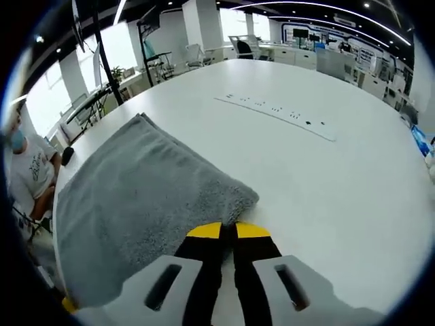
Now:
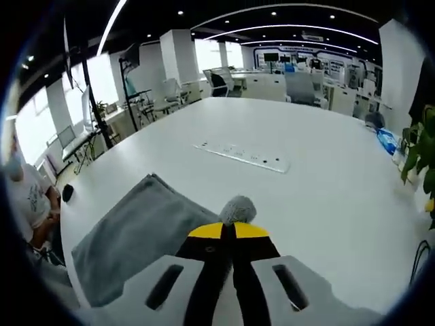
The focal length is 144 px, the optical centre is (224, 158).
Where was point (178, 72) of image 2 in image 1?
[201, 39]
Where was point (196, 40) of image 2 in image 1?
[221, 9]
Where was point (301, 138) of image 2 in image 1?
[342, 108]
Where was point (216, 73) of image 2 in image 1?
[242, 40]
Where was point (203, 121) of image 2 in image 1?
[228, 76]
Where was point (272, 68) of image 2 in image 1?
[301, 45]
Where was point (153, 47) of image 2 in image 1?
[175, 14]
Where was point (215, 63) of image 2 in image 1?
[241, 32]
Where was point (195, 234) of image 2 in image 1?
on the gripper
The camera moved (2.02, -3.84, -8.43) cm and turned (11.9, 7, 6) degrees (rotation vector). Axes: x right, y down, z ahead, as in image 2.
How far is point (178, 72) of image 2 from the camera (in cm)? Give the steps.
In image 1: (201, 39)
Lens distortion: too large to triangulate
Depth by eye ≈ 349.7 cm
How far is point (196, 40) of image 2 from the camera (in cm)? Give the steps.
In image 1: (221, 9)
Lens distortion: too large to triangulate
Depth by eye ≈ 394.9 cm
